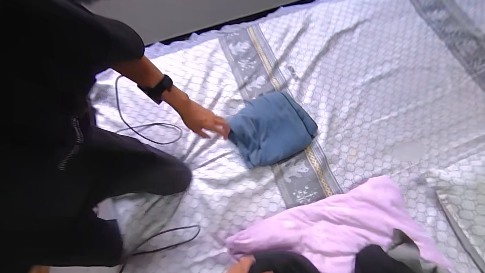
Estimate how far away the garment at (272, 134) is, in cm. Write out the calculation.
Opposite edges: (240, 155), (304, 110)
Actual size: about 29.3 cm
Size in the image = sqrt((304 - 240)^2 + (155 - 110)^2) = 78 px
Focal length: about 220 px
Distance from the camera = focal length * actual size / size in the image = 220 * 29.3 / 78 = 82.6 cm
